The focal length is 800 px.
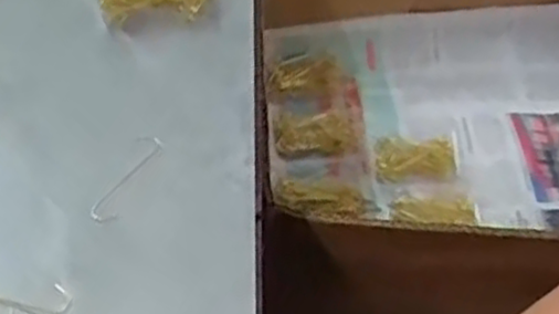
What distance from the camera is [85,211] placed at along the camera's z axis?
16.72 inches

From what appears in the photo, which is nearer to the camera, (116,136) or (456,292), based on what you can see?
(116,136)

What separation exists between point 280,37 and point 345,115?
0.353ft

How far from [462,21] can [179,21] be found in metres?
0.41

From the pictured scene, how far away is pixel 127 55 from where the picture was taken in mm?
501

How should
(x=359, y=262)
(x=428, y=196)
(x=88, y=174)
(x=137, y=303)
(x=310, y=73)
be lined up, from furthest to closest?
(x=310, y=73) → (x=428, y=196) → (x=359, y=262) → (x=88, y=174) → (x=137, y=303)

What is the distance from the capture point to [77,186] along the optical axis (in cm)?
43.4

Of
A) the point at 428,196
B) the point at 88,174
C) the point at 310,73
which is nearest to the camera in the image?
the point at 88,174

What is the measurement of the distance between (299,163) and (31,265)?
38.9 centimetres

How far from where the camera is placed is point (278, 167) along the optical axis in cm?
74.7

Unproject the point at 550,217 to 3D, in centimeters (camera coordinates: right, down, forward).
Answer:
(24.6, 5.5, 73.7)

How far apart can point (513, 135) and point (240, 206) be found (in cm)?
43.5

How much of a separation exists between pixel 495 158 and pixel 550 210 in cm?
7.1

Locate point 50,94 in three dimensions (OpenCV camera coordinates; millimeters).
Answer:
(-135, -37, 471)

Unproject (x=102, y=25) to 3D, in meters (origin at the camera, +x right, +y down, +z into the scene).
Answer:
(-0.113, -0.083, 0.511)

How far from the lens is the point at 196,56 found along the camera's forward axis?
1.632ft

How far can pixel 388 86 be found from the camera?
856 mm

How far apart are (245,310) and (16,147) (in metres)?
0.16

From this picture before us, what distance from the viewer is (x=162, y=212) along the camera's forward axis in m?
0.43

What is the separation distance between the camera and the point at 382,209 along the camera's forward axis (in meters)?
0.73

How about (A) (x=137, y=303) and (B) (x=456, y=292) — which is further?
(B) (x=456, y=292)

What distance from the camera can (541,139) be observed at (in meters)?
0.79

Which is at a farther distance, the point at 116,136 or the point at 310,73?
the point at 310,73
